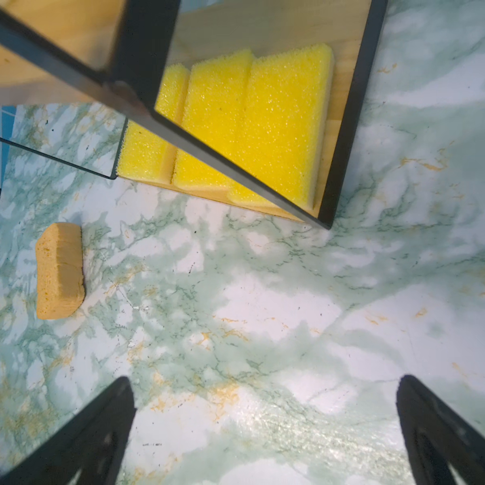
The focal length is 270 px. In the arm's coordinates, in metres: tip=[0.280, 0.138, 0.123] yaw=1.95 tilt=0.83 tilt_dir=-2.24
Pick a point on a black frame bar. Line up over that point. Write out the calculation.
Black frame bar: pixel (125, 86)
Going straight down, the gripper lands at: (338, 344)
Gap right in the image ~ -0.002 m
Gap up in the image ~ 0.073 m
Image right, in the arm's axes = (cos(yaw), sin(yaw)) = (cos(1.95), sin(1.95)) = (-0.370, 0.929)
Image up, in the arm's axes = (-sin(yaw), cos(yaw)) = (-0.929, -0.370)
Move = gap right * image right + gap up * image up = -0.002 * (-0.370, 0.929) + 0.073 * (-0.929, -0.370) = (-0.067, -0.029) m
Goal = tip + move = (0.280, 0.138) + (-0.067, -0.029) = (0.213, 0.109) m
Length of the move = sqrt((-0.067)**2 + (-0.029)**2) = 0.073 m
Lined up before moving (within 0.02 m)? 0.073 >= 0.02, so no
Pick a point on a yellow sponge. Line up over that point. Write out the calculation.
Yellow sponge: pixel (289, 85)
Going straight down, the gripper lands at: (338, 344)
Gap right in the image ~ -0.017 m
Gap up in the image ~ 0.181 m
Image right, in the arm's axes = (cos(yaw), sin(yaw)) = (cos(1.95), sin(1.95)) = (-0.370, 0.929)
Image up, in the arm's axes = (-sin(yaw), cos(yaw)) = (-0.929, -0.370)
Move = gap right * image right + gap up * image up = -0.017 * (-0.370, 0.929) + 0.181 * (-0.929, -0.370) = (-0.162, -0.083) m
Goal = tip + move = (0.280, 0.138) + (-0.162, -0.083) = (0.118, 0.055) m
Length of the move = sqrt((-0.162)**2 + (-0.083)**2) = 0.182 m
Lined up before moving (within 0.02 m)? 0.182 >= 0.02, so no
